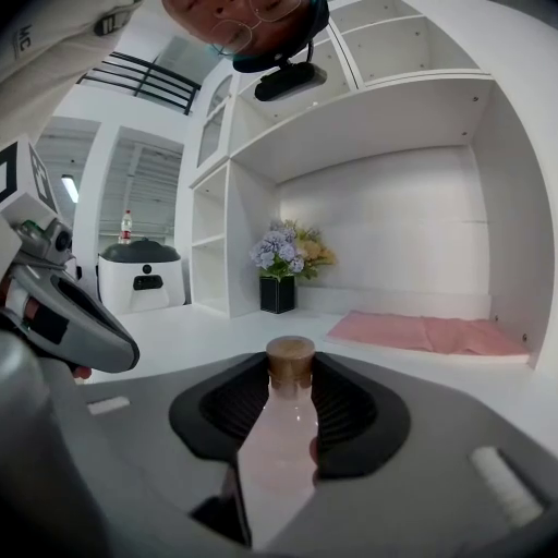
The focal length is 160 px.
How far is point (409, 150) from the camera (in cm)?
37.3
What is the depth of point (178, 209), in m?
1.394
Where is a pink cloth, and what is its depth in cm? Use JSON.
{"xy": [413, 336], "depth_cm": 27.7}
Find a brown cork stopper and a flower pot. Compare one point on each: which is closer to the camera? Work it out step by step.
Brown cork stopper: pixel (290, 355), depth ≈ 9.4 cm
Flower pot: pixel (278, 295), depth ≈ 51.4 cm
Depths: 9.4 < 51.4
Answer: brown cork stopper
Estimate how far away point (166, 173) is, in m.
1.842
